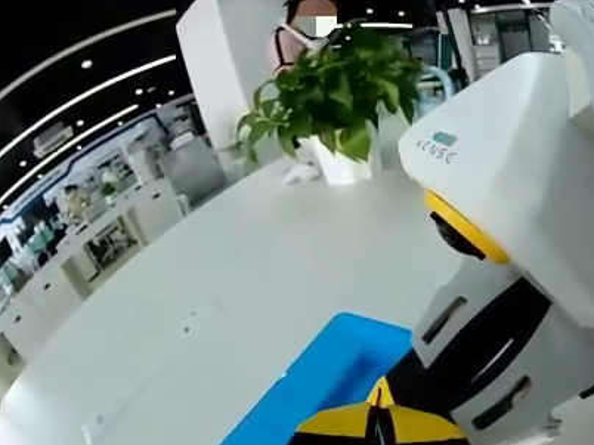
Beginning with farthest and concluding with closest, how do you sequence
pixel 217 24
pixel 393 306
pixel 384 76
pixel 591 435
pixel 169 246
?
pixel 217 24 > pixel 169 246 > pixel 384 76 > pixel 393 306 > pixel 591 435

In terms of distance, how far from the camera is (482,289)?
10.8 centimetres

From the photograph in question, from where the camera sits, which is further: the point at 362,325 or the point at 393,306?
the point at 393,306

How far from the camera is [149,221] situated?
242.9cm

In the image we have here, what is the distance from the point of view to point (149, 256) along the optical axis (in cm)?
80.0

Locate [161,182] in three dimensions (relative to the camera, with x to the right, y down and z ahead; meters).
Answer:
(-1.138, -0.338, 2.405)

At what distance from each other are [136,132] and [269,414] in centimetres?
550.3

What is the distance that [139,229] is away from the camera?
8.213ft

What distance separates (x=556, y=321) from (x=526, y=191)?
57mm

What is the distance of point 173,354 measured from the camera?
387 millimetres

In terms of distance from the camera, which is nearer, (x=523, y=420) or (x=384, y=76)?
(x=523, y=420)

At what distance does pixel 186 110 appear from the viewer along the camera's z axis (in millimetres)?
5050

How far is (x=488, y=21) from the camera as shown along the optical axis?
388.4cm

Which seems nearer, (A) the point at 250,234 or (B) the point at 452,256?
(B) the point at 452,256

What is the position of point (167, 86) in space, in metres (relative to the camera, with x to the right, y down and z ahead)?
(-2.320, -2.273, 4.636)

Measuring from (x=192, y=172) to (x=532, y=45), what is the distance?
5.515 meters

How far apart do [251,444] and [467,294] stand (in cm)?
18.8

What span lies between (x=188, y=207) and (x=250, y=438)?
2183mm

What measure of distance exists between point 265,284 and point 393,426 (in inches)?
14.79

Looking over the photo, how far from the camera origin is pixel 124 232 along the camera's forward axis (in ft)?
13.104

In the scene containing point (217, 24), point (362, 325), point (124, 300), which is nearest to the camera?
point (362, 325)

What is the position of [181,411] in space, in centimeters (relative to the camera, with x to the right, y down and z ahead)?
(-14.6, 20.3, 29.0)

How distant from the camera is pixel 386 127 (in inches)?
41.91
